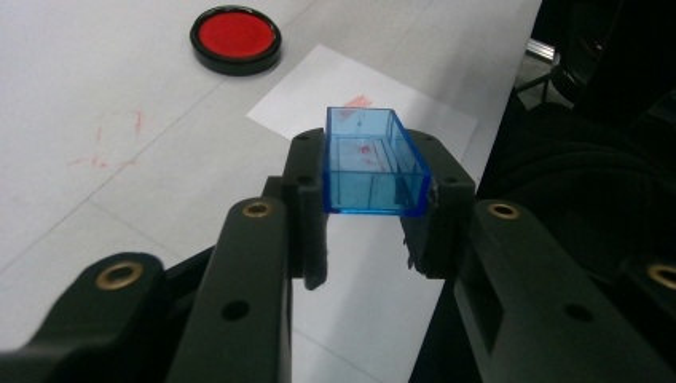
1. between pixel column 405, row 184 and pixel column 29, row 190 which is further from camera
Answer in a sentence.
Of pixel column 405, row 184 and pixel column 29, row 190, the one farther from the camera is pixel column 29, row 190.
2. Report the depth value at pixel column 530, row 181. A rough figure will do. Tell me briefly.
Measured from the camera, pixel column 530, row 181 is 24cm away.
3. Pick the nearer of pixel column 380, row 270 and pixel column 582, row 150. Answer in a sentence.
Checking pixel column 380, row 270 against pixel column 582, row 150, the one with less depth is pixel column 380, row 270.
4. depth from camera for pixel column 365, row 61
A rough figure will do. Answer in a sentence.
By my estimate, pixel column 365, row 61 is 29cm from the camera.
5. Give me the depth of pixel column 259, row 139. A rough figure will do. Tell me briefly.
The camera is separated from pixel column 259, row 139 by 23cm.
